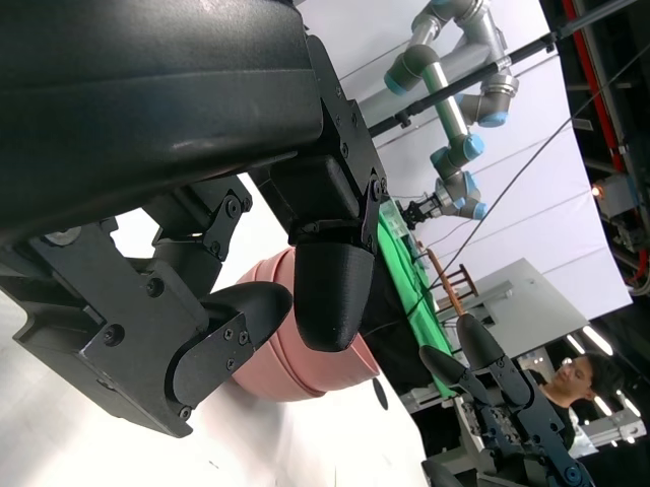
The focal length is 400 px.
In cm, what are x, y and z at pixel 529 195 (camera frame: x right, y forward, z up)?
(109.4, 220.3, 26.5)

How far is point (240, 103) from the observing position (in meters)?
0.074

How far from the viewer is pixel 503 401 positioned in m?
0.236

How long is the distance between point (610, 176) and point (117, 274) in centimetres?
463.4

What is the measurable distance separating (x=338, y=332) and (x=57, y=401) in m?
0.140

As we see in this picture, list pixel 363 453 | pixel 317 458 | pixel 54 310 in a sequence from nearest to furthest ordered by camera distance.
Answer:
pixel 54 310 → pixel 317 458 → pixel 363 453

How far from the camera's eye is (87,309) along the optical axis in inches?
2.92

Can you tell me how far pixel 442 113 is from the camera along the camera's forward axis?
139.3cm

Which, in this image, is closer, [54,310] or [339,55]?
[54,310]

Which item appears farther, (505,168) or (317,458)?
(505,168)

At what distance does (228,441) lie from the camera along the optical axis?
27.0 centimetres

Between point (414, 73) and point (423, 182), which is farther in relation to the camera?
point (423, 182)

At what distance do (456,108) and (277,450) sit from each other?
1332 mm

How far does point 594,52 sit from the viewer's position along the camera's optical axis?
126.84 inches

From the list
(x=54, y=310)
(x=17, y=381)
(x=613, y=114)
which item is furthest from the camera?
(x=613, y=114)

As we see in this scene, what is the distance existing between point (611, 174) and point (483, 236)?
2.429 m

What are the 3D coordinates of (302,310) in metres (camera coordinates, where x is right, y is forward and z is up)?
(-0.010, 0.139, -0.023)

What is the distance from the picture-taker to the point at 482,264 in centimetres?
235.0

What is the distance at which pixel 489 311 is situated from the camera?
1.692m

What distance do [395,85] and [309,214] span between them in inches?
64.31

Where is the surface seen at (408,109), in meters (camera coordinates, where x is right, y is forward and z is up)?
(0.176, 0.904, 0.303)

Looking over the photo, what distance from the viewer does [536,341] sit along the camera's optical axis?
1.473 m

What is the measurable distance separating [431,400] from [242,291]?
4.048 feet
